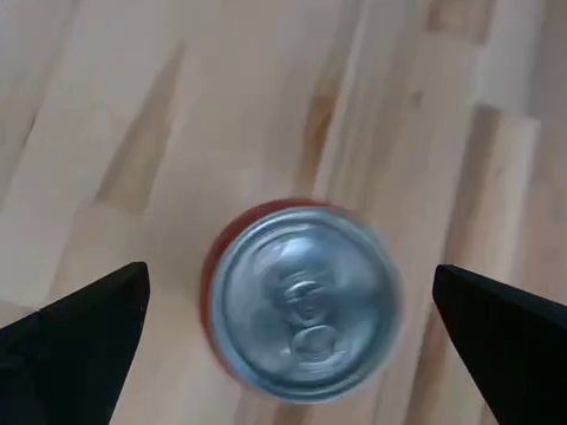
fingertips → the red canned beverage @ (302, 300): 6 millimeters
